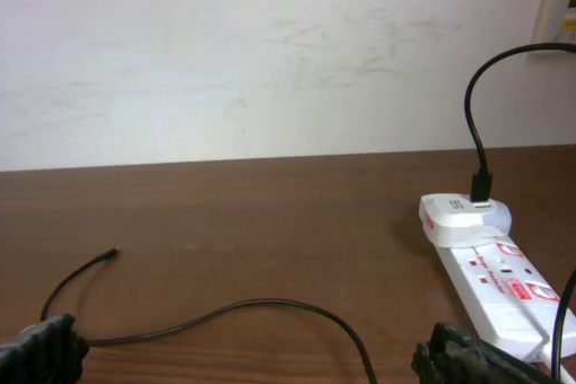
Operator: Suppose someone mistakenly exchanged the positions of the black plug at (481,183) and the charger at (259,302). Would the charger at (259,302) end up on the left or right of the black plug at (481,183) from this camera's view?
A) right B) left
Robot: A)
Operator: If the black plug at (481,183) and the charger at (259,302) traded places, would the black plug at (481,183) end up to the left or right of the charger at (259,302)?
A) right B) left
Robot: B)
Operator: With scissors working down from the picture's top, which of the charger at (259,302) or the black plug at (481,183) do they reach first?
A) the black plug B) the charger
Robot: A)
